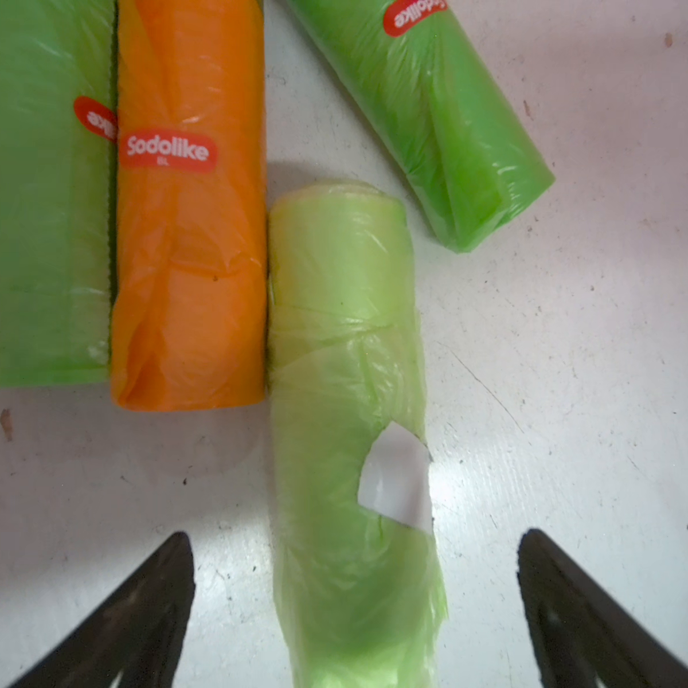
**To drag the orange roll @ (190, 237) away from the pale green roll @ (346, 358), should I pull it rightward in the picture?**
No.

**Reading the picture like a line of English text, which of the orange roll @ (190, 237) or the pale green roll @ (346, 358) would you reach first?**
The orange roll.

